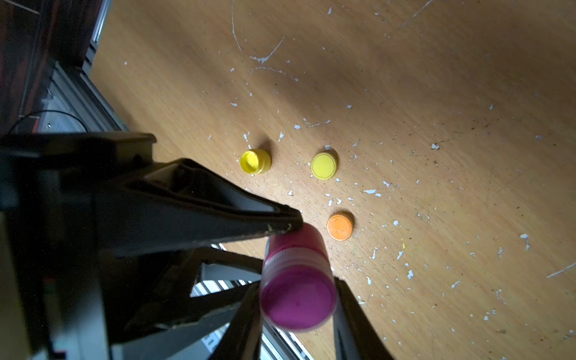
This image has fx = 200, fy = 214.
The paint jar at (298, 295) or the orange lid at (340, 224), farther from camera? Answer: I think the orange lid.
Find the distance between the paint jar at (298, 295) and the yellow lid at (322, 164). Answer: 19.3 cm
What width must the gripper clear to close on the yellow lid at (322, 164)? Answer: 3.1 cm or so.
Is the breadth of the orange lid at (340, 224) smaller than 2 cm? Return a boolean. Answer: false
